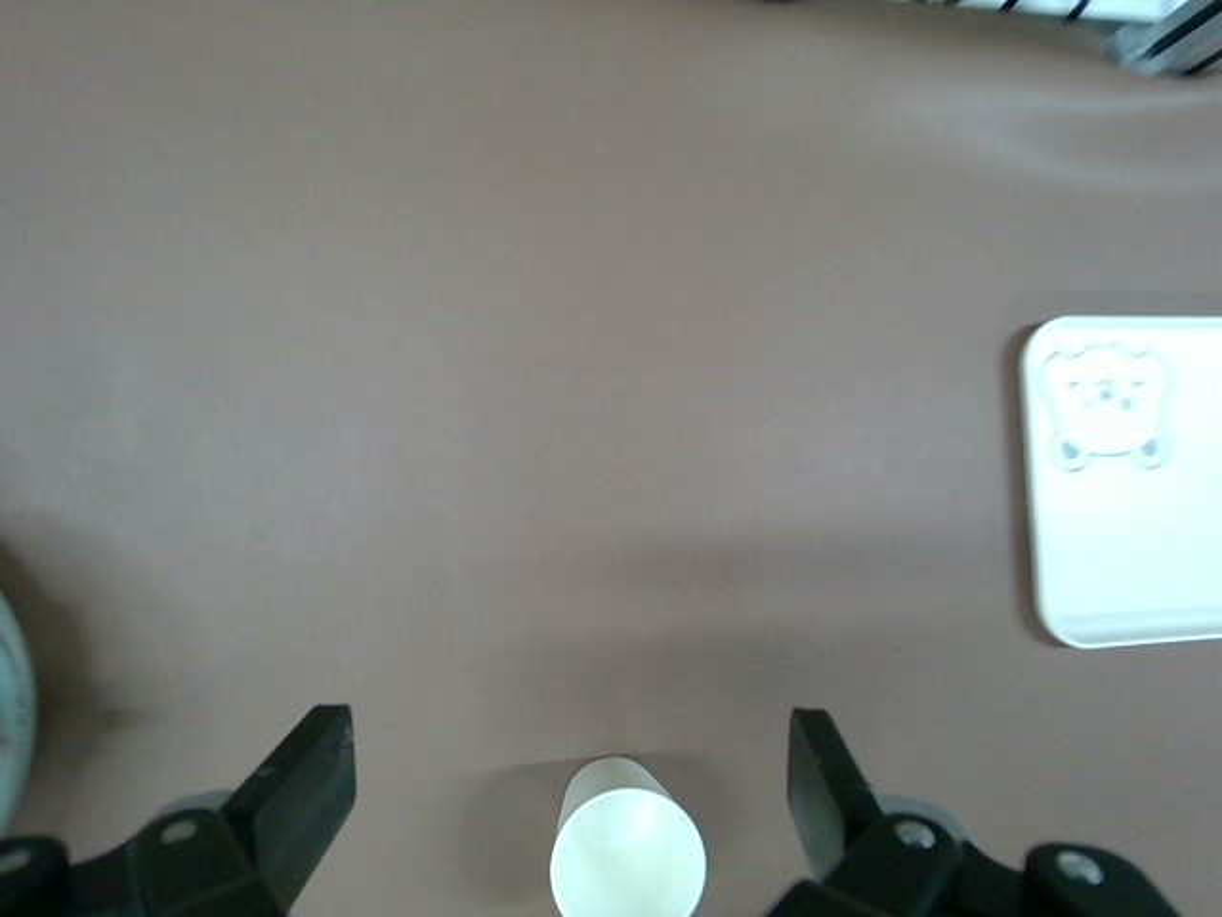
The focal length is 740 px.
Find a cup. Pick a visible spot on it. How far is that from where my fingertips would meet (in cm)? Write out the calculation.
Where the fingertips would meet: at (570, 746), depth ≈ 16.4 cm
Cup: at (627, 864), depth ≈ 37.0 cm
Ahead = object depth - fingertip depth = 37.0 - 16.4 = 20.6 cm
Right of the fingertips ≈ 1.5 cm
Down from the fingertips ≈ 13.8 cm
Straight-line distance = √(ahead² + right² + down²) = √(20.6² + 1.5² + 13.8²) = 24.8 cm
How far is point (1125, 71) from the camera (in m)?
0.53
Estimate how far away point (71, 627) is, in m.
0.40
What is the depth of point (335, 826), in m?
0.14
